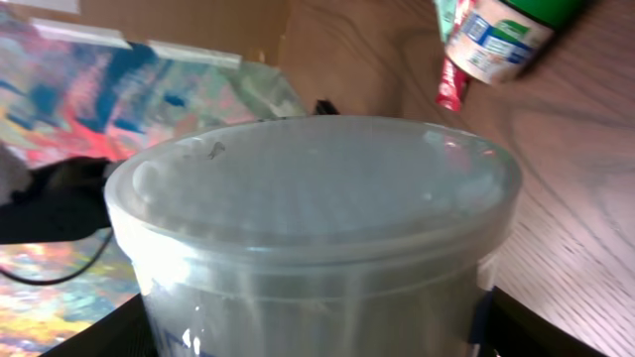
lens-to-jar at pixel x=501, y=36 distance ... 26 centimetres
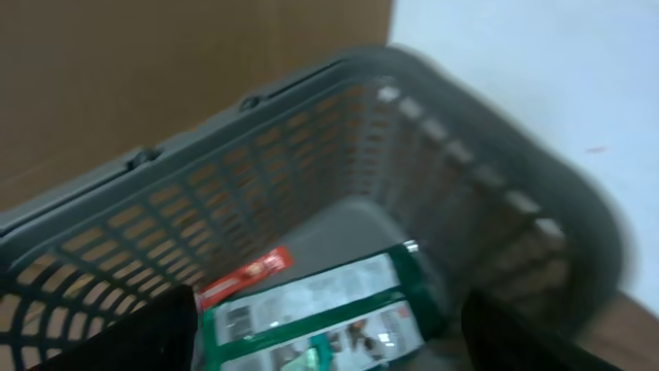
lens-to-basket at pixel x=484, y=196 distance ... 33 centimetres
